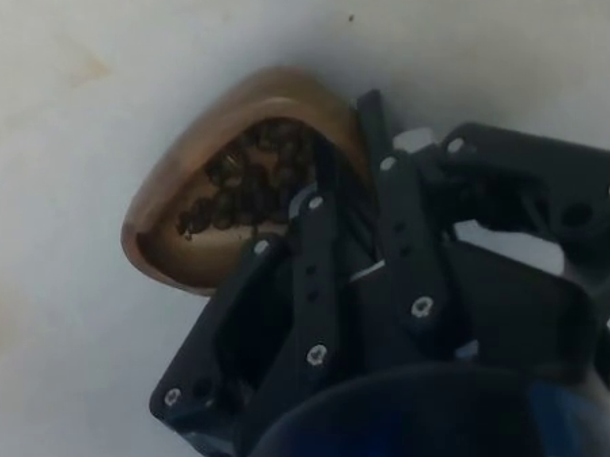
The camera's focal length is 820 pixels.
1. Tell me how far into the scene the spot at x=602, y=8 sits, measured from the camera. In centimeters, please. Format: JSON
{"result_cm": 27.0}
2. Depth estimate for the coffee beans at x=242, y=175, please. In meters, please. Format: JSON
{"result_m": 0.264}
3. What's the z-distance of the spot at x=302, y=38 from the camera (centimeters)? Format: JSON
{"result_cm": 28.6}
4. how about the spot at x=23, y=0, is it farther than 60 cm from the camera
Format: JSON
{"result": false}
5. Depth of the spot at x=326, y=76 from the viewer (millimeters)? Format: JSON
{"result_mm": 295}
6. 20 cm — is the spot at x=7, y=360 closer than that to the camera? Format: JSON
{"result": false}
